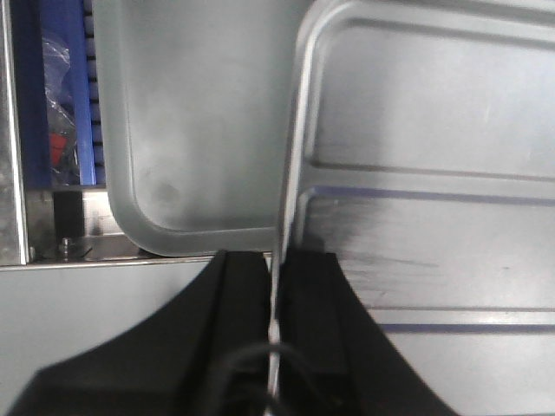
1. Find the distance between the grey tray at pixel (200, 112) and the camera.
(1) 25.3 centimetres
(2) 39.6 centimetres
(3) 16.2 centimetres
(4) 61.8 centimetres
(1) 25.3 centimetres
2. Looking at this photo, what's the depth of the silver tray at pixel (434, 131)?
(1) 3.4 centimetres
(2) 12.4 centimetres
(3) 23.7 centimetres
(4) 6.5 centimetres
(2) 12.4 centimetres
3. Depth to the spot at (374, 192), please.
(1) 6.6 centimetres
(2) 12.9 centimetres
(2) 12.9 centimetres
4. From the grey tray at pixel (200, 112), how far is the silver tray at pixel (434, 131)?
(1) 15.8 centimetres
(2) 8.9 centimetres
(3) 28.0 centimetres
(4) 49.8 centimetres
(1) 15.8 centimetres
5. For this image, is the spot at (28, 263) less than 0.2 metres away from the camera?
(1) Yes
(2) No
(2) No
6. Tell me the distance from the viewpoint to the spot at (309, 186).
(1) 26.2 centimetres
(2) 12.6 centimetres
(2) 12.6 centimetres
